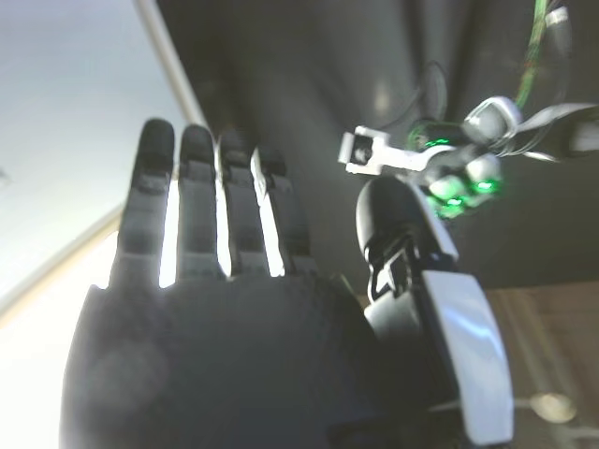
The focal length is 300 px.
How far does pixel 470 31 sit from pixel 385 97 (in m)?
0.231

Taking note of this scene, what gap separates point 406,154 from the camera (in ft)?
1.239

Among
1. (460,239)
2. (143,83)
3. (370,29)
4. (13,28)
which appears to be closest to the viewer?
(13,28)

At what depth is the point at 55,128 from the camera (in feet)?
0.615

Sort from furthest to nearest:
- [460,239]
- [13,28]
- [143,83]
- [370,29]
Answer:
1. [460,239]
2. [370,29]
3. [143,83]
4. [13,28]

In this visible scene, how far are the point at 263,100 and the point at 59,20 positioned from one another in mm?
697

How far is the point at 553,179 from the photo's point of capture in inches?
34.20

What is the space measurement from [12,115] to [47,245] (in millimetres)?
81

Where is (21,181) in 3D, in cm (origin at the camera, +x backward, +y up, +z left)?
(-17.1, 3.7, 16.8)

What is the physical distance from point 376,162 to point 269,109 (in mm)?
586

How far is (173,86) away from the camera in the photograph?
11.88 inches

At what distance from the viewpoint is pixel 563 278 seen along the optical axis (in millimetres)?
1117

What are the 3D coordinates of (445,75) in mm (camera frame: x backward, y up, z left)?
(-721, 413, -359)

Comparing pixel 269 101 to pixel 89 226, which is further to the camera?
pixel 269 101

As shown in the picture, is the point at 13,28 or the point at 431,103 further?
the point at 431,103

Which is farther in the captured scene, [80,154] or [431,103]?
[431,103]

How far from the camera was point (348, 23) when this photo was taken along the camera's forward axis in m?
0.684

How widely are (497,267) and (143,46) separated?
127.4 centimetres

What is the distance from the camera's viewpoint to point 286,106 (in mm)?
837

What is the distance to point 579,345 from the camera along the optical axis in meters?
1.022

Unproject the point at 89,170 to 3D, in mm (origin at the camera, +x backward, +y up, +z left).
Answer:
(-211, 52, 154)

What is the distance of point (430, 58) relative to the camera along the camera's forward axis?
704 millimetres

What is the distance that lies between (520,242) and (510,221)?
0.117m
